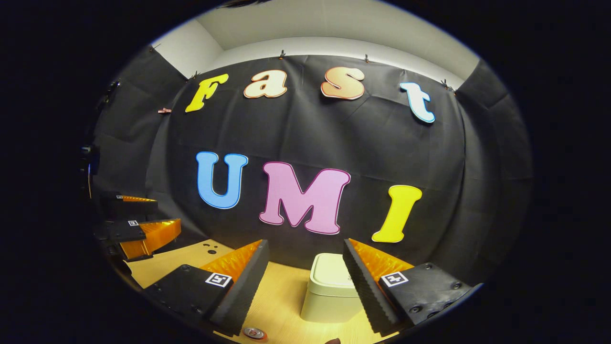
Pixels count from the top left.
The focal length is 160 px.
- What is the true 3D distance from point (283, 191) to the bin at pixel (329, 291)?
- 43.4 cm
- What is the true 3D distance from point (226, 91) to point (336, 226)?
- 89.9 cm
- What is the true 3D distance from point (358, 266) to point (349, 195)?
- 48.9 cm
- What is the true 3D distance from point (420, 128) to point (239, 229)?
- 100.7 cm
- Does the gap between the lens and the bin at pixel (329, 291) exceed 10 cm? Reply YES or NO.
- YES
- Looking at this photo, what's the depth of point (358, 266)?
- 9.1 cm
